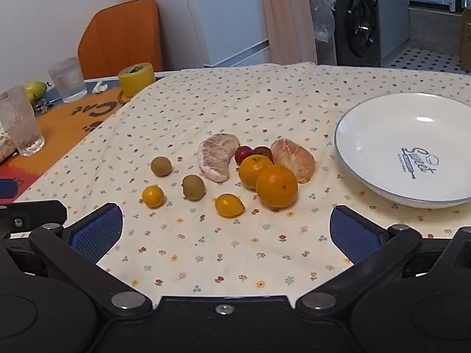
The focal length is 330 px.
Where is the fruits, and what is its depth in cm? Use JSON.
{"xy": [217, 155], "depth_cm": 40.2}
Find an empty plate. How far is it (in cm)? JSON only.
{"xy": [368, 129], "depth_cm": 37.0}
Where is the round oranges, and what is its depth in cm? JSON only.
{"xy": [276, 186], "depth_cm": 30.5}
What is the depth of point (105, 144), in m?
0.509
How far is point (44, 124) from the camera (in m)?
0.678
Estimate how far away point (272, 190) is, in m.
0.306
